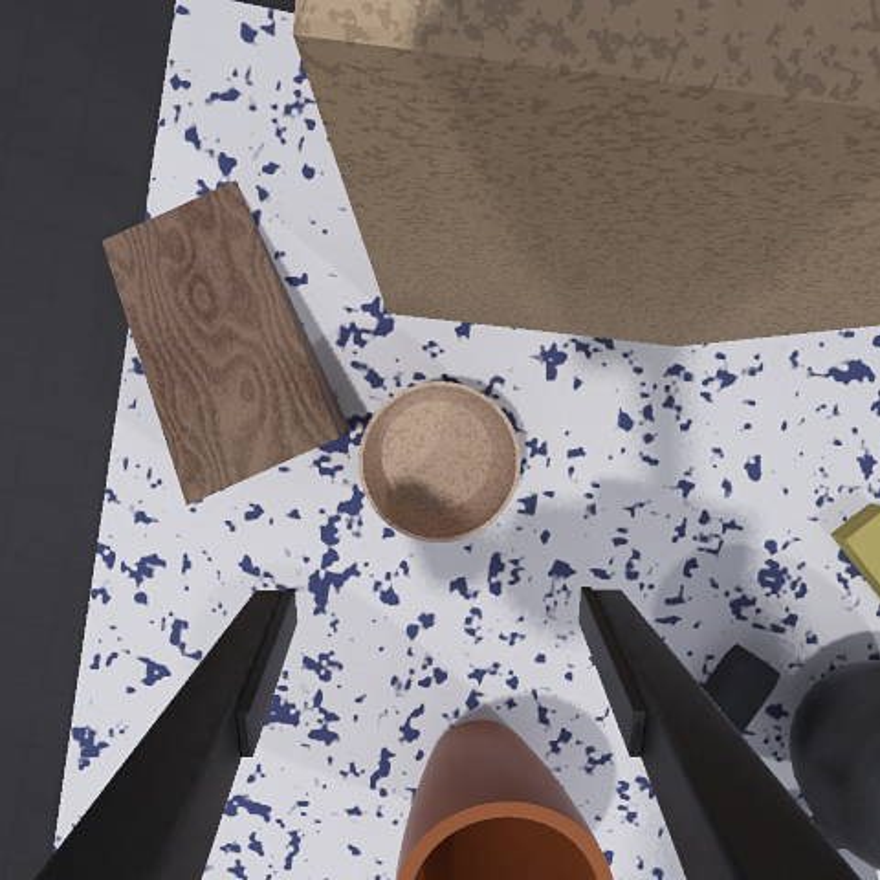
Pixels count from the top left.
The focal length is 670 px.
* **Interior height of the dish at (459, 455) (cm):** 2
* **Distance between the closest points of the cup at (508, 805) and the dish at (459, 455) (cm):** 7
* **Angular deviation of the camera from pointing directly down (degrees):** 6
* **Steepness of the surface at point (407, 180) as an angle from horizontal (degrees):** 90
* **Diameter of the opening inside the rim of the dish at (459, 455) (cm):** 5
